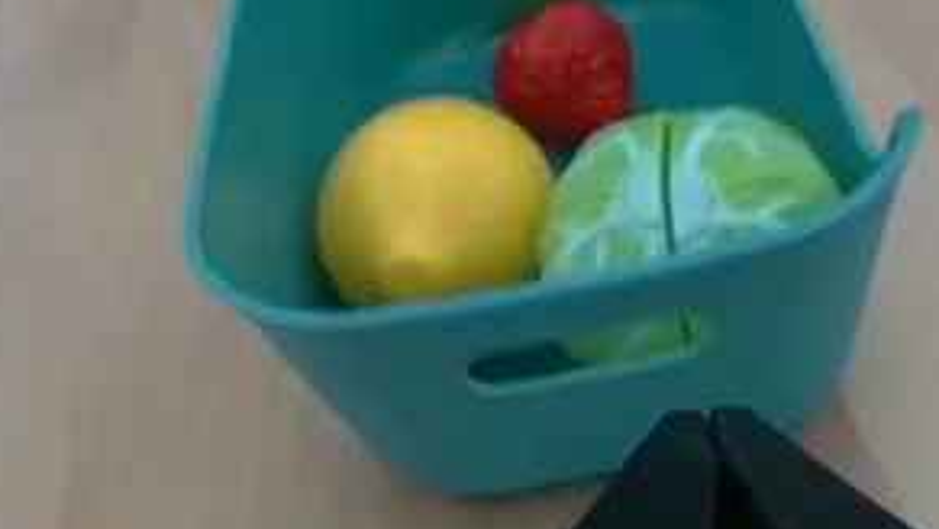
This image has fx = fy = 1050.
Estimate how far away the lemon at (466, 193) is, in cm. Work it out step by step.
Real span: about 4.0 cm
Edge pixels: (317, 210), (551, 184)
Span in pixels = sqrt((551 - 317)^2 + (210 - 184)^2) = 235 px
Depth = focal length * real span / span in pixels = 1050 * 4.0 / 235 = 17.9 cm
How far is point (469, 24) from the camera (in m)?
0.262
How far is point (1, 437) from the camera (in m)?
0.206
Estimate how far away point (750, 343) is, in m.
0.150
